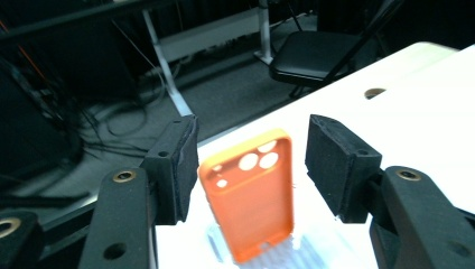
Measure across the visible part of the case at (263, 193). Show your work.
True size ≈ 7.5 cm
Endpoints: (214, 215), (292, 181)
Size in the image = √((292 - 214)² + (215 - 181)²) = 85 px
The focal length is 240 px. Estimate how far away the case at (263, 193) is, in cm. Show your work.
Distance from the camera = focal length × true size / size in the image = 240 × 7.5 / 85 = 21.2 cm
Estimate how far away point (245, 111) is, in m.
1.445
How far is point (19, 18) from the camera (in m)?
1.241
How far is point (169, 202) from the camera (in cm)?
8.0
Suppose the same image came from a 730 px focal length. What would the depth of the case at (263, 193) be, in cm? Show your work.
Distance from the camera = focal length × true size / size in the image = 730 × 7.5 / 85 = 64.4 cm
